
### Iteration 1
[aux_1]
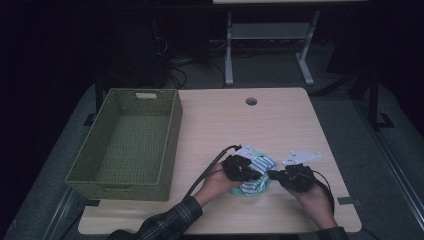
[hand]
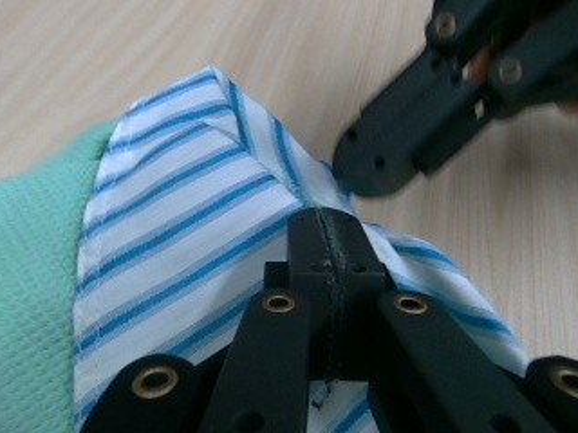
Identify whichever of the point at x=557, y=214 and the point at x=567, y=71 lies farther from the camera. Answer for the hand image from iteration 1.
the point at x=557, y=214

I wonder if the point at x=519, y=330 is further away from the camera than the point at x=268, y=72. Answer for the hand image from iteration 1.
no


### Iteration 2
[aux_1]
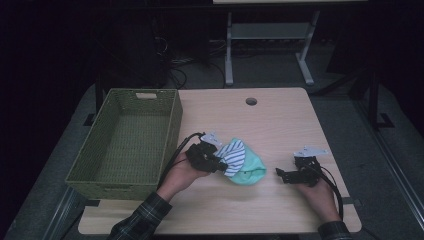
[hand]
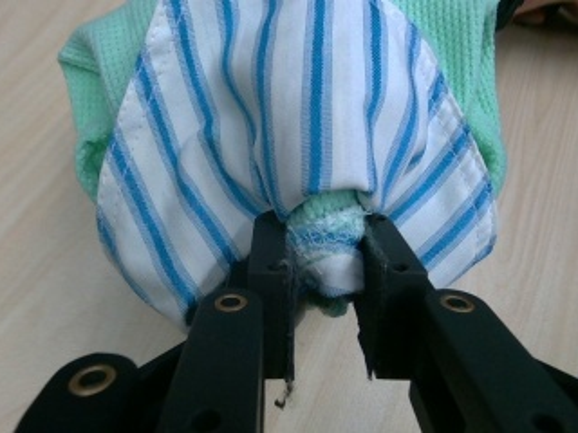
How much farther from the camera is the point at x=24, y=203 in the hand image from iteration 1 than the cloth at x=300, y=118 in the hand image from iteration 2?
5.6 centimetres

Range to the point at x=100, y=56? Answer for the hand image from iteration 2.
roughly 11.6 centimetres

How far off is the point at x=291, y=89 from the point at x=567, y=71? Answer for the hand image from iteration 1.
roughly 13.4 centimetres

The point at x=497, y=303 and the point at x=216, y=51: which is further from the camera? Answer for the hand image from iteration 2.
the point at x=497, y=303

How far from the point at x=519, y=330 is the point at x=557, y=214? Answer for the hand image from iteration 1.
roughly 7.4 centimetres

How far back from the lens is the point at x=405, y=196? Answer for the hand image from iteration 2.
roughly 10.3 centimetres

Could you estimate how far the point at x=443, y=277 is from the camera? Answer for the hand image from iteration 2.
roughly 10.9 centimetres

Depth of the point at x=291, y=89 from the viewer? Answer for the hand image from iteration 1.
roughly 20.5 centimetres

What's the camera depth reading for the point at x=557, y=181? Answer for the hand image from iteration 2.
roughly 23.5 centimetres

